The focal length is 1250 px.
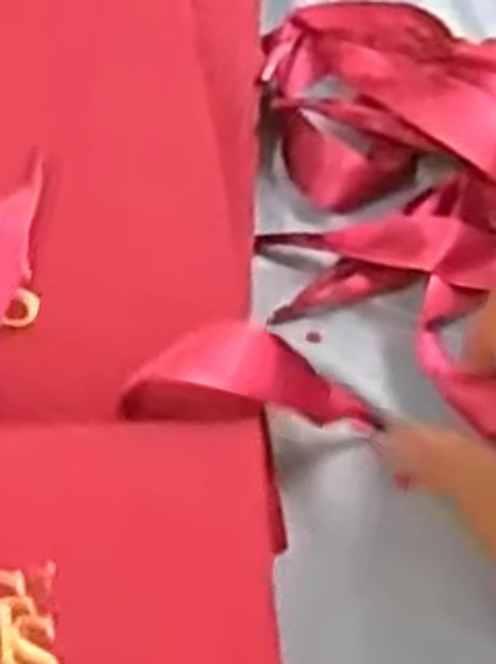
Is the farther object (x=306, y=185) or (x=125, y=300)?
(x=306, y=185)

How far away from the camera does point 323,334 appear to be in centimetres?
39.5

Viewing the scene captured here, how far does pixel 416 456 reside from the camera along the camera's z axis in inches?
14.47

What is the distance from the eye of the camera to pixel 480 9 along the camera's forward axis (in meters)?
0.475

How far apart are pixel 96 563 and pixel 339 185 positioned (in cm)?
17.1

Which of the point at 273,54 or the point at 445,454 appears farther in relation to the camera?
the point at 273,54

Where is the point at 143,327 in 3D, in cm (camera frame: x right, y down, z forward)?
(-3.0, -0.1, 35.8)

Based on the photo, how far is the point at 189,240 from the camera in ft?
1.193

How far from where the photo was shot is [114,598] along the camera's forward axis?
0.307 m

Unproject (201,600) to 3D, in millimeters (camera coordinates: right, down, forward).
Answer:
(-12, 68, 313)

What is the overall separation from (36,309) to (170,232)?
4.4 cm

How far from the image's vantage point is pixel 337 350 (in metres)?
0.390

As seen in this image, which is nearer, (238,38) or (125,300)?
(125,300)

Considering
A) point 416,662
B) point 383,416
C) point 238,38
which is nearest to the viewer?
point 416,662

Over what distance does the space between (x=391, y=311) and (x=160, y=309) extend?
8.4 centimetres

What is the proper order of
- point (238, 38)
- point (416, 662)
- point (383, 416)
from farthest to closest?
point (238, 38)
point (383, 416)
point (416, 662)

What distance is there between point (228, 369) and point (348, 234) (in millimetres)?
86

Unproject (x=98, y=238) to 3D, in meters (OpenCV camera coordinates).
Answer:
(-0.042, -0.026, 0.356)

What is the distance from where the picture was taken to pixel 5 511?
1.014 feet

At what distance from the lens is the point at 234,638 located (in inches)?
12.24

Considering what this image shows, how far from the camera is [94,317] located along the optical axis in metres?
0.353

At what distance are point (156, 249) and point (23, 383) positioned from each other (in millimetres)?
54
